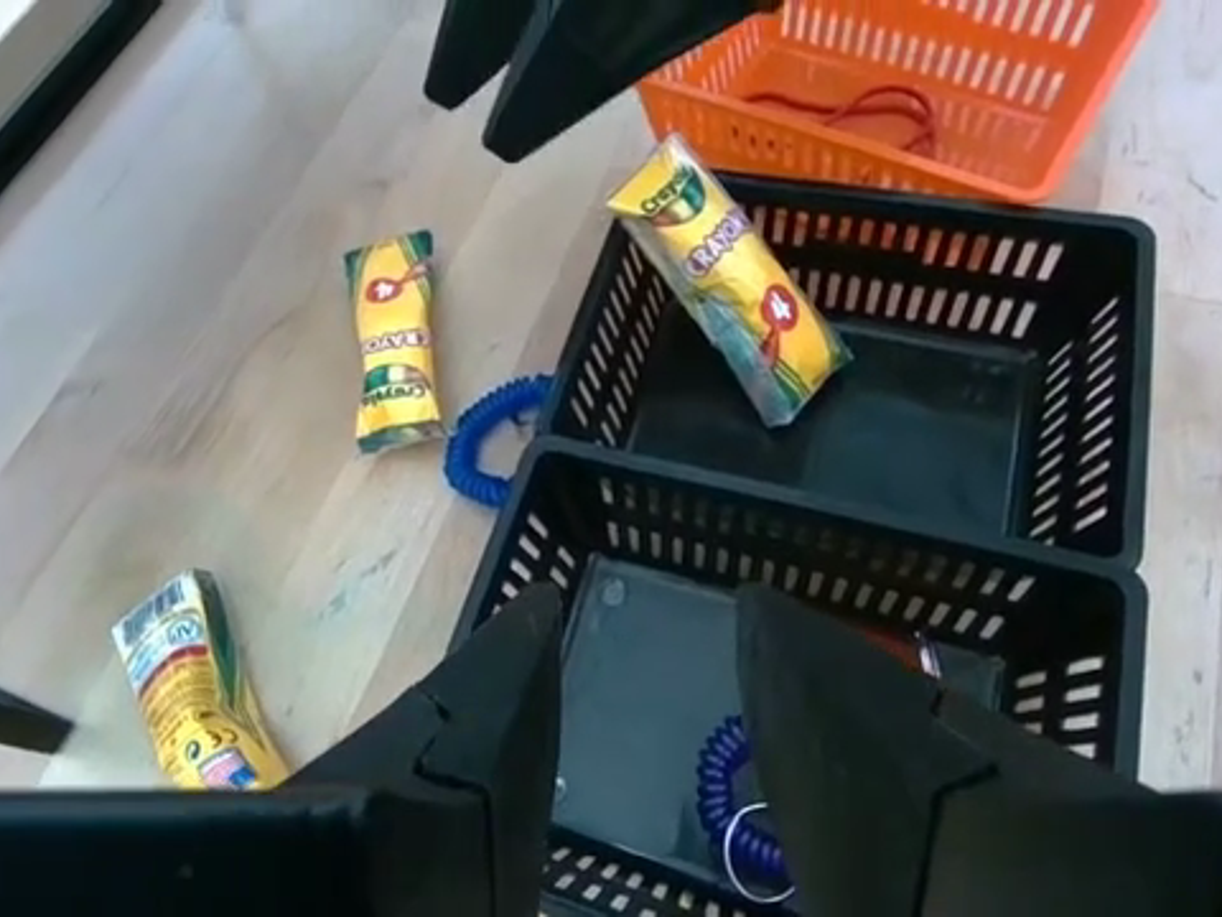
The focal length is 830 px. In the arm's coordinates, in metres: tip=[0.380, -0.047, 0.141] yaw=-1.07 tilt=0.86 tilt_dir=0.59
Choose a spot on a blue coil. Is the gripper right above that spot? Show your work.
Blue coil: pixel (726, 765)
Spot straight below the gripper: (658, 778)
Gap right in the image ≈ 0.019 m
Gap up in the image ≈ 0.001 m
Image right, in the arm's axes = (cos(yaw), sin(yaw)) = (cos(-1.07), sin(-1.07)) = (0.480, -0.877)
Image up, in the arm's axes = (-sin(yaw), cos(yaw)) = (0.877, 0.480)
Move = gap right × image right + gap up × image up = 0.019 × (0.480, -0.877) + 0.001 × (0.877, 0.480) = (0.010, -0.016) m
Goal = tip + move = (0.380, -0.047) + (0.010, -0.016) = (0.390, -0.063) m
Distance to move = √(0.010² + (-0.016)²) = 0.019 m
Lined up (within 0.02 m)? 0.019 < 0.02, so yes
